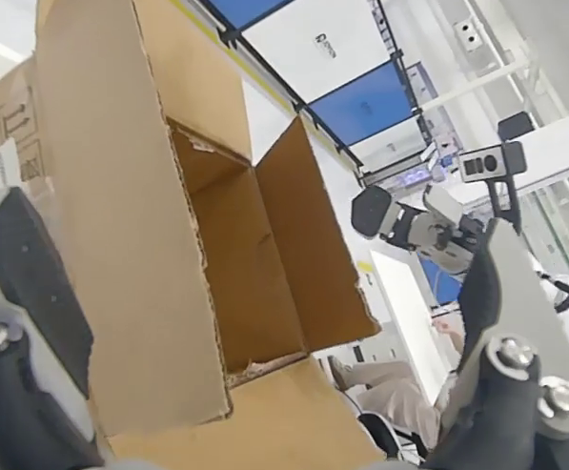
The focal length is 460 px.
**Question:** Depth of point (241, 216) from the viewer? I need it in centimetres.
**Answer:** 53.0 centimetres

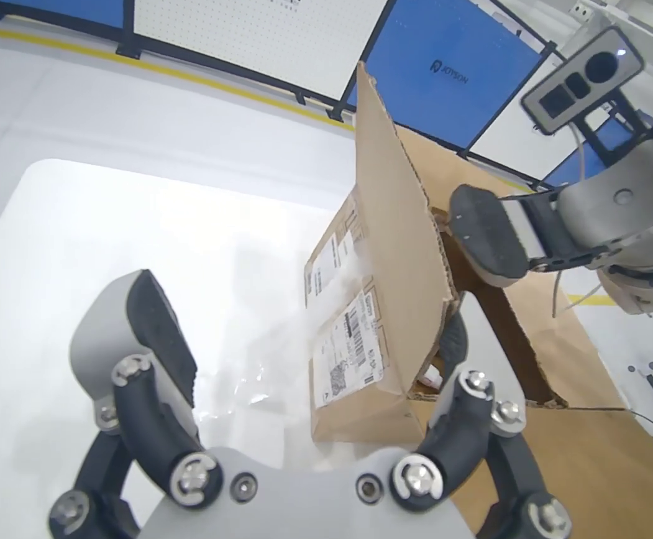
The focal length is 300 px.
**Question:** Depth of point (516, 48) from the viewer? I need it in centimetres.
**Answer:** 229.7 centimetres

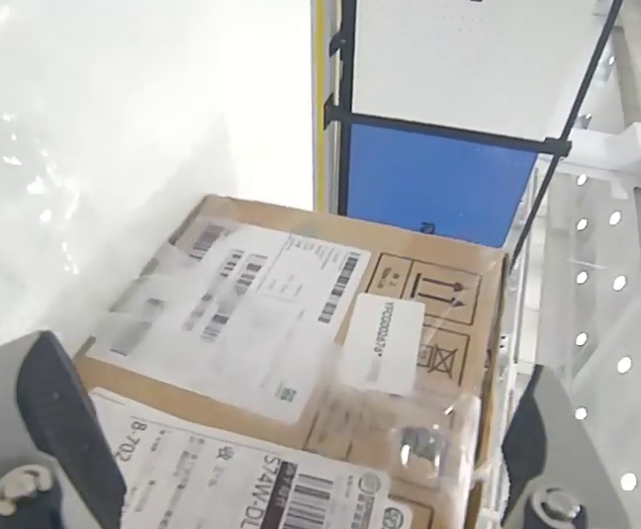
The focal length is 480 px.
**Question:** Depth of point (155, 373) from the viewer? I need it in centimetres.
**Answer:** 18.6 centimetres

